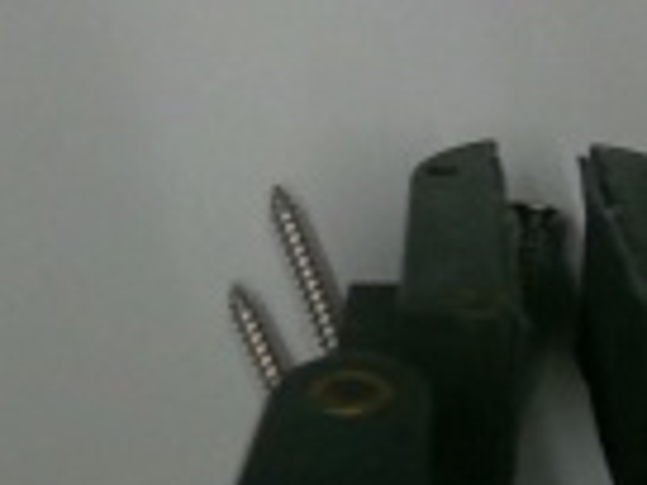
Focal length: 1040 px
(1) Can you measure the point at 520,173 to the point at 173,273? [mm] Tell me briefly.
Solution: Straight line: 40 millimetres.
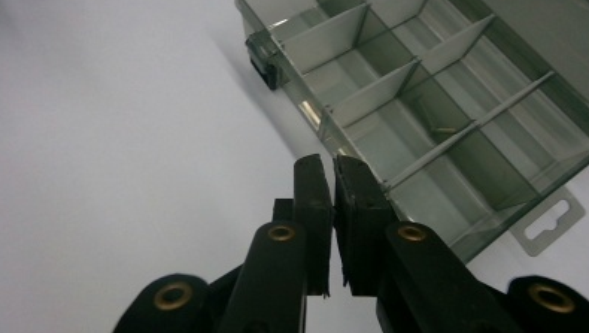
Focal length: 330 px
(2) Can you measure the point at 100,60 to the open organizer box at 433,96? [mm] Tell me briefly.
Solution: Straight line: 220 millimetres.
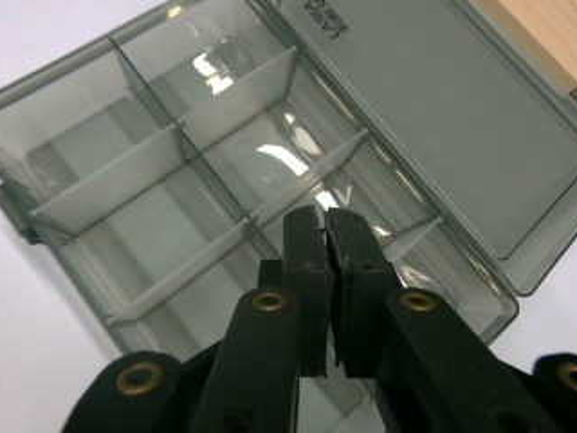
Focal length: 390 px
(3) Can you measure the box at 130,170 to the point at 480,334? [mm] Tell me briefly.
Solution: Straight line: 159 millimetres.
